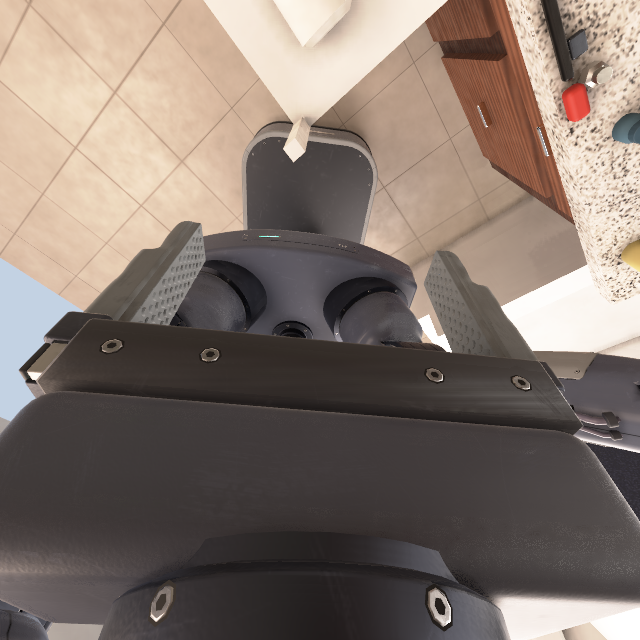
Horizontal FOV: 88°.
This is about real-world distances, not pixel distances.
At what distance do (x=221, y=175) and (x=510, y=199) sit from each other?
125.2 cm

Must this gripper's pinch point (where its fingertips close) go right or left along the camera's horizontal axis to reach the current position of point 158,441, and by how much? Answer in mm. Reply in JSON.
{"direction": "left", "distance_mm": 26}

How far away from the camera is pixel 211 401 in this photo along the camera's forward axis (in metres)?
0.065

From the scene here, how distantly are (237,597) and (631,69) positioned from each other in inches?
29.73

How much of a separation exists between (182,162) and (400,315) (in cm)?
123.9

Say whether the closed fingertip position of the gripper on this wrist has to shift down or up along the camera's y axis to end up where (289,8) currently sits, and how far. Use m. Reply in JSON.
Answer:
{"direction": "up", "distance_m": 0.430}

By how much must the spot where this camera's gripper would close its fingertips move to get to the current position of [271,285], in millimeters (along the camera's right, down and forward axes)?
(-92, -34, 465)

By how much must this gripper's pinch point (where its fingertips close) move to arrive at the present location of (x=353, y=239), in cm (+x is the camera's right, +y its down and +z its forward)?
(13.2, -28.5, 112.7)

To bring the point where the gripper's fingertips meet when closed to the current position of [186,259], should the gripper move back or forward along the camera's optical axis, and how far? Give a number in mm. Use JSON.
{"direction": "back", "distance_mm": 27}

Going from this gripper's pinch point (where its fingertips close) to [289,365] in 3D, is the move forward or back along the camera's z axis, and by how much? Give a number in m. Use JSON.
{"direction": "back", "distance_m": 0.089}

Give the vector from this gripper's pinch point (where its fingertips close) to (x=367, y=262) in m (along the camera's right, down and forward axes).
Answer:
(0.087, -0.073, 0.437)

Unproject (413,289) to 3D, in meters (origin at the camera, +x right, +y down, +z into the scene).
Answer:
(0.179, -0.059, 0.628)

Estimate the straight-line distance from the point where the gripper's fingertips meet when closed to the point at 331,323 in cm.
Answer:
46.7

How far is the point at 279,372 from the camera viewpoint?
7.0cm

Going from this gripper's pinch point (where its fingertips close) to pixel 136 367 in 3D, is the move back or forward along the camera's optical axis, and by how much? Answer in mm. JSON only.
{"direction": "back", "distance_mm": 94}

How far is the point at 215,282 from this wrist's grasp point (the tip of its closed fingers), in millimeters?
439

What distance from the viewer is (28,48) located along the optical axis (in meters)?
1.126

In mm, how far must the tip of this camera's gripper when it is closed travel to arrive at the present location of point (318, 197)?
1105

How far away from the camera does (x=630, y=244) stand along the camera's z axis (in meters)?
0.648

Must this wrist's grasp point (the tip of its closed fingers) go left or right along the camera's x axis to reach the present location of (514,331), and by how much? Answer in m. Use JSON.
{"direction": "right", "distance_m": 0.067}
